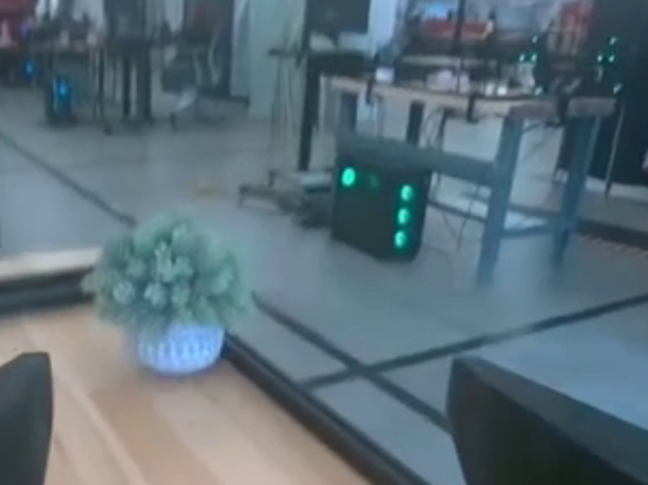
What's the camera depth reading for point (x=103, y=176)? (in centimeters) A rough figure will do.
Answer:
About 427 centimeters
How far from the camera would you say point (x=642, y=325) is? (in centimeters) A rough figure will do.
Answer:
About 326 centimeters
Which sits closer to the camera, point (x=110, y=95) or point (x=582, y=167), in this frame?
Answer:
Point (x=582, y=167)
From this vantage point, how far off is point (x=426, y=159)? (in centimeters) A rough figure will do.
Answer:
About 366 centimeters
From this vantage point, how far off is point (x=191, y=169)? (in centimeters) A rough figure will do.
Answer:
About 457 centimeters
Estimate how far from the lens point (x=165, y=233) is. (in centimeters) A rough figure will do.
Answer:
About 61 centimeters
